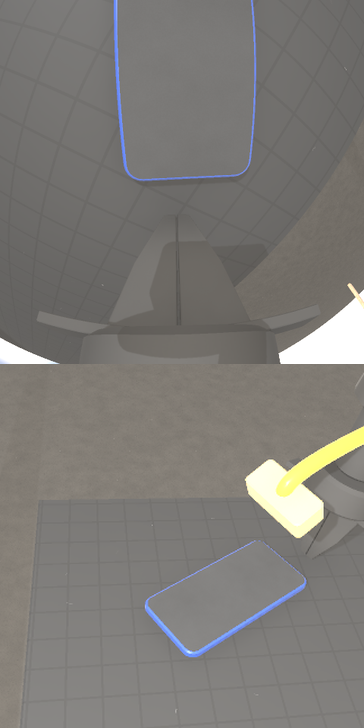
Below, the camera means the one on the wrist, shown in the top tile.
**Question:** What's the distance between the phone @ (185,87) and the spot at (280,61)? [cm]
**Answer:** Approximately 6.5 cm.

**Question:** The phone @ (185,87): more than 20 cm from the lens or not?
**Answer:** No

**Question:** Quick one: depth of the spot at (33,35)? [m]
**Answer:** Approximately 0.078 m.

